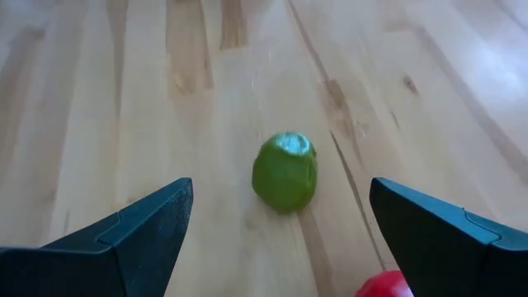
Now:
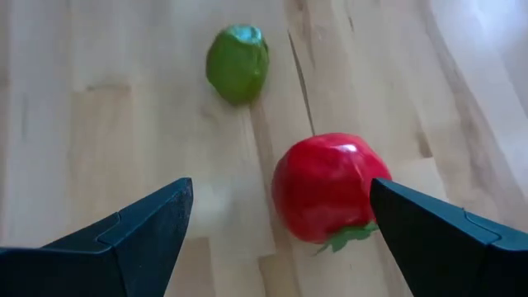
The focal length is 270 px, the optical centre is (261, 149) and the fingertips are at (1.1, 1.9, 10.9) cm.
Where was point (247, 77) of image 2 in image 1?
[299, 190]
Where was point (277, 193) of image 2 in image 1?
out of view
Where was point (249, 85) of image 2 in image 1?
[300, 197]
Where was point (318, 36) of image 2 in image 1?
[361, 133]
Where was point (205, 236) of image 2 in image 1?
out of view
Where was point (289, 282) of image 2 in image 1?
out of view
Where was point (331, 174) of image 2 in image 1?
out of view
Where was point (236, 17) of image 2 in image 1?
[276, 124]
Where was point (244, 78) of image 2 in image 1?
[295, 190]
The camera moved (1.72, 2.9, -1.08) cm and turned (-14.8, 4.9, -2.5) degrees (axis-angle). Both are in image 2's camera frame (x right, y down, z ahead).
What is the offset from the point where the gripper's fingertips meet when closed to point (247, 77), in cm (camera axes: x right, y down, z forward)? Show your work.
In image 1: (299, 190)
Lens distortion: small
With the camera's turn undone = (299, 190) rotated by (14.8, -4.9, 2.5) degrees = (275, 121)
Disparity in y = 121 - 77 = 44 px
Pixels from centre = 121 - 149 = -28 px
Depth = (focal length · move down - pixels from centre · move ahead) / disparity = (270 · 2.9 - (-28) · (-1.08)) / 44 = (783 - 30.24) / 44 = 752.76 / 44 = 17.1 cm
Right of the camera = (x - centre x) · depth / focal length = (247 - 261) · 17.1 / 270 = -0.9 cm
Down from the camera = (y - centre y) · depth / focal length = (77 - 149) · 17.1 / 270 = -4.6 cm
Offset = (right, down, depth) - fingertips = (-0.9, -4.6, 17.1) - (1.1, 1.9, 10.9) = (-2.0, -6.5, 6.2) cm
Would closing now pinch that exact spot? no
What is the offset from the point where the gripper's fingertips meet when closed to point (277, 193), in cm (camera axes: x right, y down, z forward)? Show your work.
In image 1: out of view, so can't triangulate
Depth by eye ≈ 15.0 cm
Right of the camera = (x - centre x) · depth / focal length = (277 - 261) · 15.0 / 270 = 0.9 cm
Down from the camera = (y - centre y) · depth / focal length = (193 - 149) · 15.0 / 270 = 2.4 cm
Offset = (right, down, depth) - fingertips = (0.9, 2.4, 15.0) - (1.1, 1.9, 10.9) = (-0.2, 0.5, 4.1) cm
Would closing now pinch that exact spot? no
